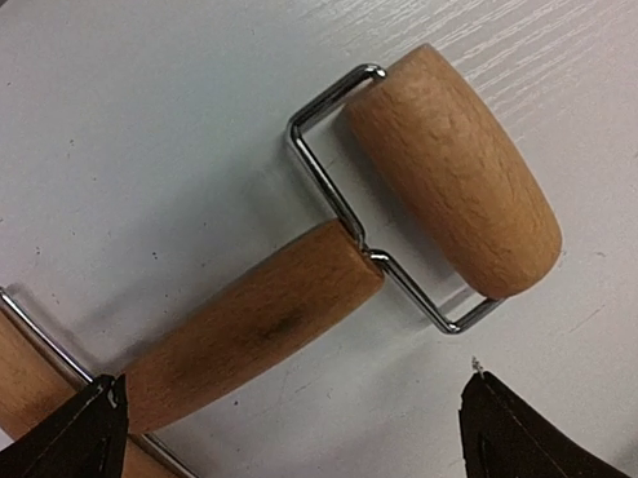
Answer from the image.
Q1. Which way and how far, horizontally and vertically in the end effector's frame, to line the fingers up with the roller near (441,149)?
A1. It's 3.1 cm to the right and 5.4 cm up in the gripper's frame.

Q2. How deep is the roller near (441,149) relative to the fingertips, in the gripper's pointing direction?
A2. Roughly 2.3 cm.

